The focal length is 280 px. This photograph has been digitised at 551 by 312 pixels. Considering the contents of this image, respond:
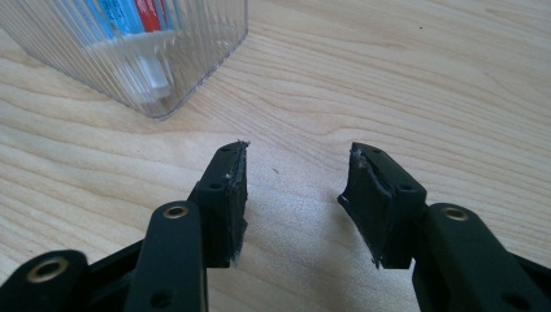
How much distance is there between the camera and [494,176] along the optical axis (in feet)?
0.400

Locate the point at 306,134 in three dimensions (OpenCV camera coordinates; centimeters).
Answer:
(1.4, -1.0, 13.1)

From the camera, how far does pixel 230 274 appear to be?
0.330 feet

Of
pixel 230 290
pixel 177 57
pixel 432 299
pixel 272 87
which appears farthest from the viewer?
pixel 272 87

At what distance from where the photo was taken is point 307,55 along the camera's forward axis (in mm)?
157

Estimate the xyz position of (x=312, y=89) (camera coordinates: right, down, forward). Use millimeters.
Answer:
(19, -34, 145)

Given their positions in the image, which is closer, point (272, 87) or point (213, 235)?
point (213, 235)

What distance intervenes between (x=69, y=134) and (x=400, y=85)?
0.538 ft

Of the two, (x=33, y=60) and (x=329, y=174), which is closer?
(x=329, y=174)

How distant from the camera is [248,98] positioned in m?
0.141

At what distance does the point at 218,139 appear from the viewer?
12.9cm

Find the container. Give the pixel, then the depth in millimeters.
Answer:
[189, 59], 125 millimeters

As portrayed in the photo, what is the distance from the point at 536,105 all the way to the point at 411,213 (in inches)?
5.06

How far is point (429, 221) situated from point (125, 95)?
0.126 metres

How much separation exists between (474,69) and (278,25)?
0.372 ft

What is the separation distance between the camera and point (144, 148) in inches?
4.96

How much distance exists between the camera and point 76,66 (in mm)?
129

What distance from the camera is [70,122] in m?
0.132
